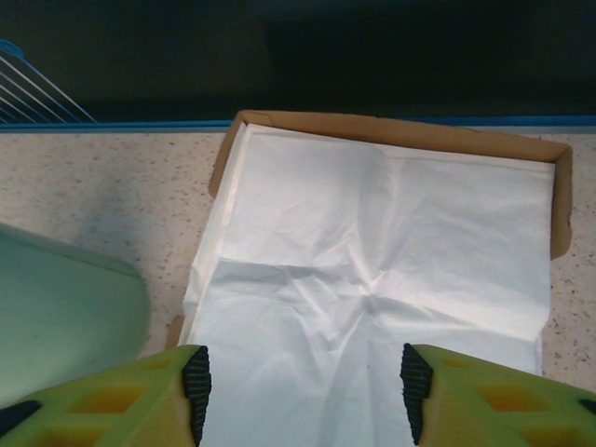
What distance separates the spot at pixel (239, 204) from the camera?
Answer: roughly 24.7 centimetres
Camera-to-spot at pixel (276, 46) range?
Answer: roughly 24.8 centimetres
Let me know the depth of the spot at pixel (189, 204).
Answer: roughly 30.5 centimetres
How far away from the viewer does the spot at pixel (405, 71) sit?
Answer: roughly 25.7 centimetres
